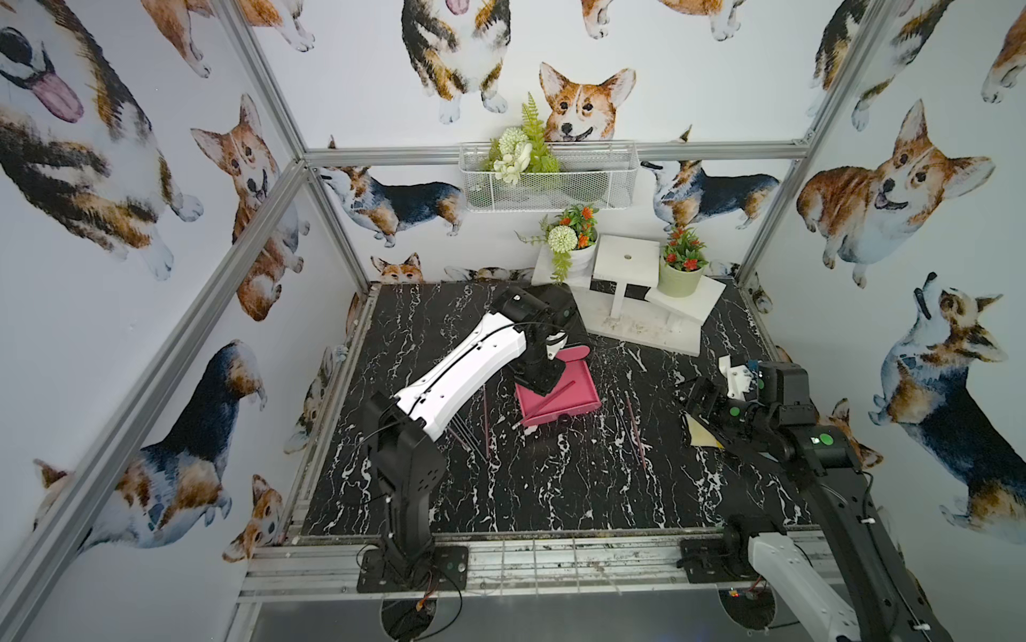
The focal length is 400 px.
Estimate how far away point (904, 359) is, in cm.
74.3
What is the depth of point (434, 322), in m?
1.148
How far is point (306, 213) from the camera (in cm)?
98.6
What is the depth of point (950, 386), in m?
0.657
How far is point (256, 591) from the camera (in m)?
0.732
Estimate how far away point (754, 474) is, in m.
0.868
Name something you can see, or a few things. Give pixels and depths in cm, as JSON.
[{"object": "green fern with white flowers", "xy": [518, 151], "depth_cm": 80.1}, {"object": "red pencil right group", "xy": [637, 437], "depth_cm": 91.7}, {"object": "red pencil near drawer", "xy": [485, 404], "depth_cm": 97.5}, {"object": "white wire basket", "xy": [596, 169], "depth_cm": 95.5}, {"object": "green pot red flowers", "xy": [682, 260], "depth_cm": 90.6}]
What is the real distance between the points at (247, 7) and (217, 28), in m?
0.067
